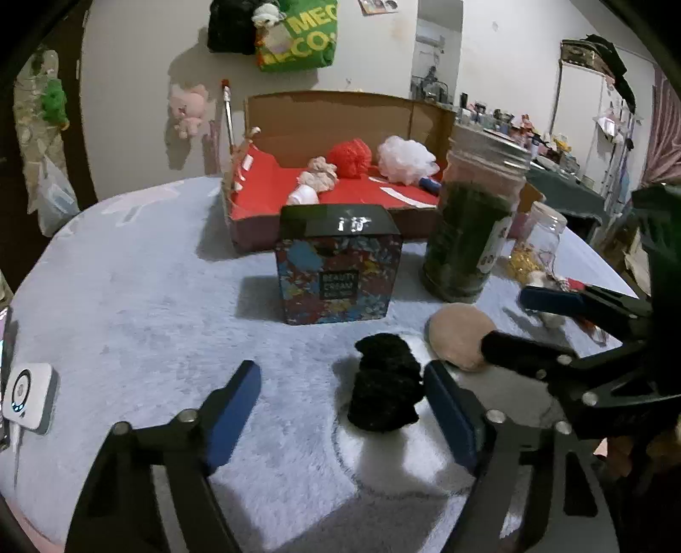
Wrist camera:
| depth difference (the spot at pixel x=156, y=227 farther than the spot at pixel x=501, y=215) | 4 inches. |
| the spot at pixel x=345, y=71 camera depth | 36 inches. |
| measured distance the spot at pixel x=156, y=227 to the spot at pixel x=501, y=215 | 14 inches. |
| the spot at pixel x=444, y=395 z-depth | 3 inches. |
| excess range of the spot at pixel x=528, y=198 relative to the spot at pixel x=191, y=257 | 2 inches. |
| line length the spot at pixel x=444, y=395 to the spot at pixel x=345, y=71 | 54 inches. |
| distance the spot at pixel x=245, y=247 to the spot at pixel x=528, y=198 | 13 inches. |
